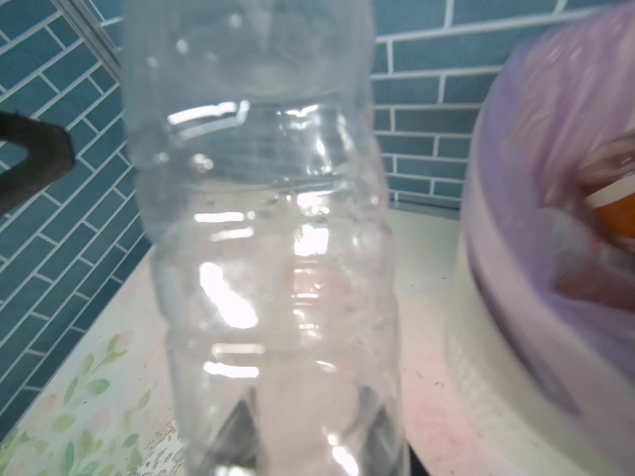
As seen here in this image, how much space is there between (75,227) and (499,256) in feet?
2.433

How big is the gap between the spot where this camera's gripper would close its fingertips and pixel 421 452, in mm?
317

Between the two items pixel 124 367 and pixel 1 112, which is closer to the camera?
pixel 1 112

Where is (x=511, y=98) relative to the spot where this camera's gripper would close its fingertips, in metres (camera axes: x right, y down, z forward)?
(0.103, -0.120, 0.051)

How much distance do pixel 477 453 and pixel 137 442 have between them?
47.9 centimetres

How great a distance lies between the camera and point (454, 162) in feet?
1.431

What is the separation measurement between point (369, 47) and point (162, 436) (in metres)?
0.599

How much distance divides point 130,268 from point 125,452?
414 millimetres

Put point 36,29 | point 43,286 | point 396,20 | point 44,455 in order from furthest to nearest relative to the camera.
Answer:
point 43,286, point 36,29, point 44,455, point 396,20

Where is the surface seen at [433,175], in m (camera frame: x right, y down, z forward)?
(0.198, -0.099, 0.474)

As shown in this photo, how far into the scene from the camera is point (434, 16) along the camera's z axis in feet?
1.027

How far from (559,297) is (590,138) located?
21.2cm

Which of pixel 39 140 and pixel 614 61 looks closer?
pixel 39 140

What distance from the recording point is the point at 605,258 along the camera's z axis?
215 mm

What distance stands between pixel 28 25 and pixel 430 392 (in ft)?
2.733

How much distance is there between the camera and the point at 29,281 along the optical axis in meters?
0.495

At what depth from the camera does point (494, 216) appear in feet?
0.377

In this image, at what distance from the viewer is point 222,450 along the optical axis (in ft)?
1.007

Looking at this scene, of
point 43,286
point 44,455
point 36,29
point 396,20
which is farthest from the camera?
point 43,286

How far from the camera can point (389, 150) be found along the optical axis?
0.477m

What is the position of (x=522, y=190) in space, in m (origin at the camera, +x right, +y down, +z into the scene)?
(0.085, -0.018, 0.117)

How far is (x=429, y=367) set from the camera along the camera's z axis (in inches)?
14.38

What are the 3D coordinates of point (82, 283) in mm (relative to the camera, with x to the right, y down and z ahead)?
(-536, 96, 576)

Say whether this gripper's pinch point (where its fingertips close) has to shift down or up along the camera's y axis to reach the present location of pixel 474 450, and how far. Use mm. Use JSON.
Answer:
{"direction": "down", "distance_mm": 173}

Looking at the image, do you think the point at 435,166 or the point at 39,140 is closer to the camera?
the point at 39,140

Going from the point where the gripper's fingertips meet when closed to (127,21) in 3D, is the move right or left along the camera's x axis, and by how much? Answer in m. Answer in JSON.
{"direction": "left", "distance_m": 0.234}

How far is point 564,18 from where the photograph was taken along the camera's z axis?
27.0 cm
